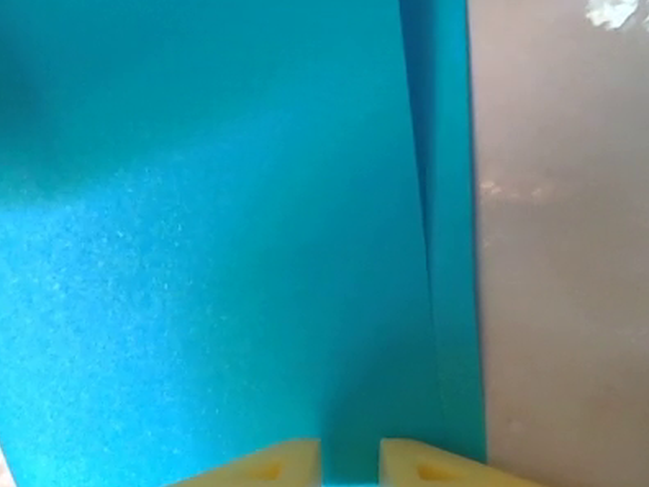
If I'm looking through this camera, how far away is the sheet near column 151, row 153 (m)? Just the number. 0.085
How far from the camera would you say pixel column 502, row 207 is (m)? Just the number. 0.072
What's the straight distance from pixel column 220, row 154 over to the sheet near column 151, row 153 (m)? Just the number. 0.010
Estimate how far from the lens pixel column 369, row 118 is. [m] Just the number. 0.074
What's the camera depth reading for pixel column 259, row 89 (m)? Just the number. 0.077
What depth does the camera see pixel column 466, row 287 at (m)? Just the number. 0.076
